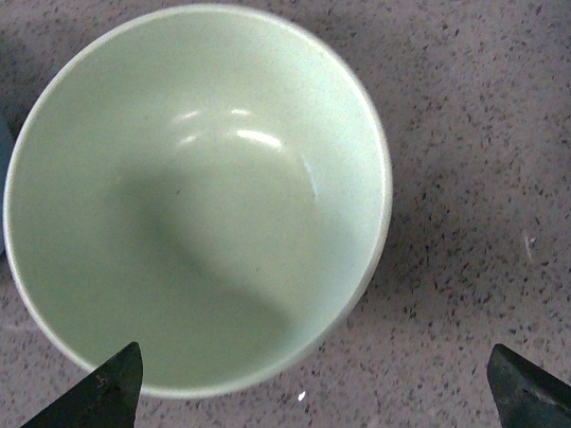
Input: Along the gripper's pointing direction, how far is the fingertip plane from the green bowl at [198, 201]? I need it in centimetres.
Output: 10.7 cm
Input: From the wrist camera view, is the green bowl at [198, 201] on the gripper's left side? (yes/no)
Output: Yes
